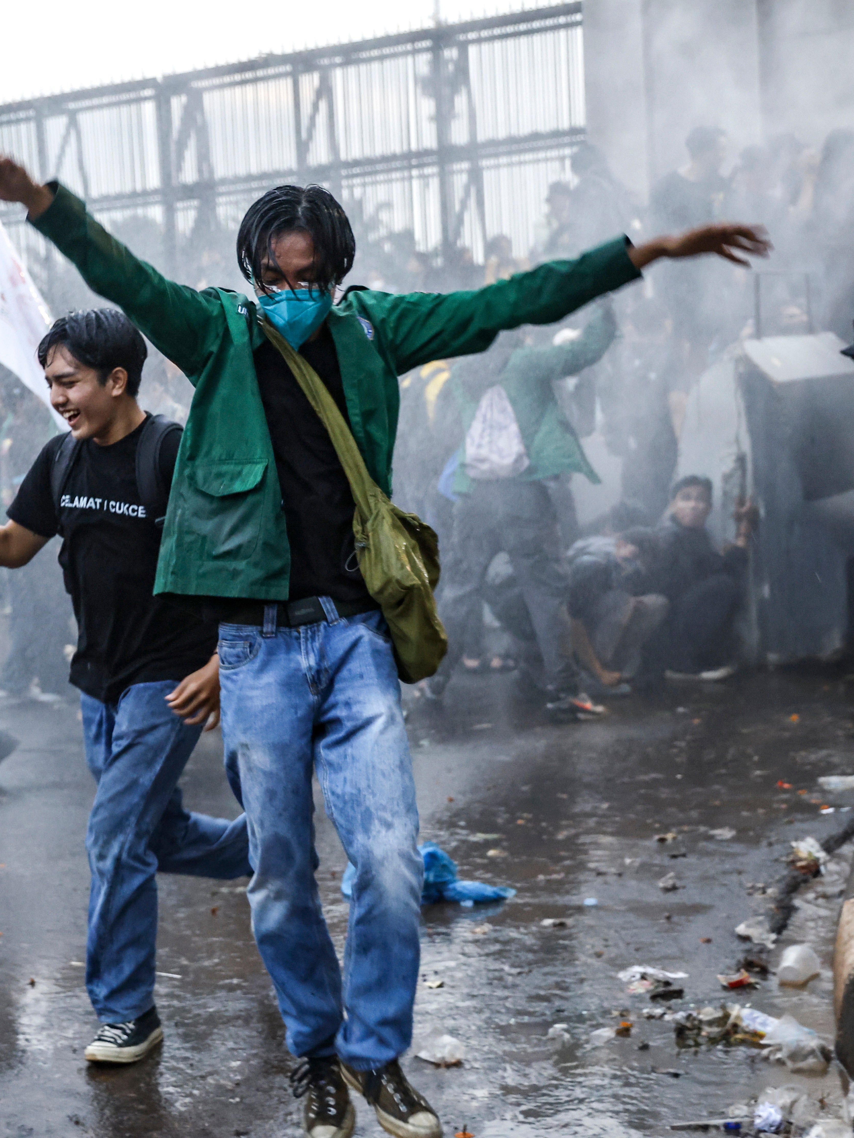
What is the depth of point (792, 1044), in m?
3.629
